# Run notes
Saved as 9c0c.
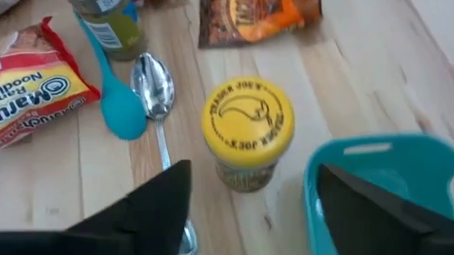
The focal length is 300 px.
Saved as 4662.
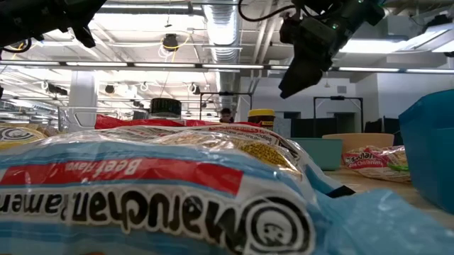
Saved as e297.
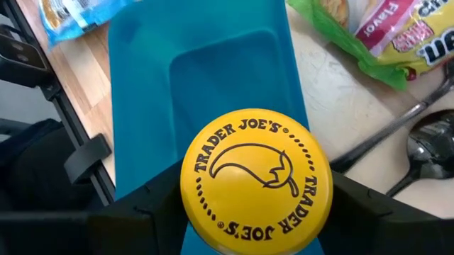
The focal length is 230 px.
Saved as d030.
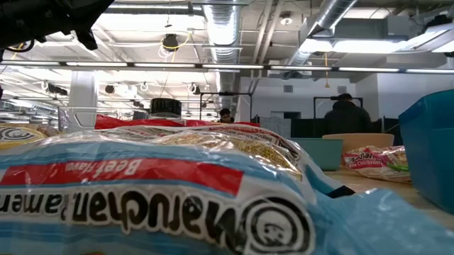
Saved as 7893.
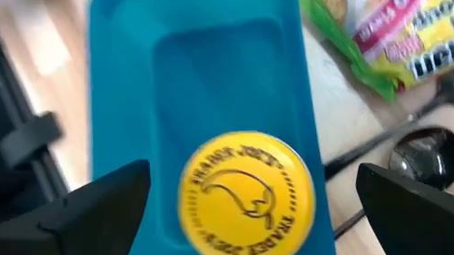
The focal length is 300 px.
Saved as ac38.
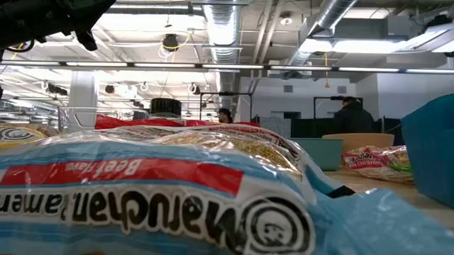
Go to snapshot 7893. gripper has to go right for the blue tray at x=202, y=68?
No.
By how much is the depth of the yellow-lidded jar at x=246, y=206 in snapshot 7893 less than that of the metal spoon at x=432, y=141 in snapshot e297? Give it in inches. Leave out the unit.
2.2
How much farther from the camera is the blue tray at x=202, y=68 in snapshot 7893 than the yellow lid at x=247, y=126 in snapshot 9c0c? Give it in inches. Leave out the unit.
3.3
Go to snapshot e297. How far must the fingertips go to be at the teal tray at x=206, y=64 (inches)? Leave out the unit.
5.3
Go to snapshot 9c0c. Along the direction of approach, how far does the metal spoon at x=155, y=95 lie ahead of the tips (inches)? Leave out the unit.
6.3
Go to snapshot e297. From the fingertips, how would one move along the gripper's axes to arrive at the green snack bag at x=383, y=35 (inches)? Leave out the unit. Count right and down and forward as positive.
(3.5, -2.4, 2.5)
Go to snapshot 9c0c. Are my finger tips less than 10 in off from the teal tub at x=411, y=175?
Yes.
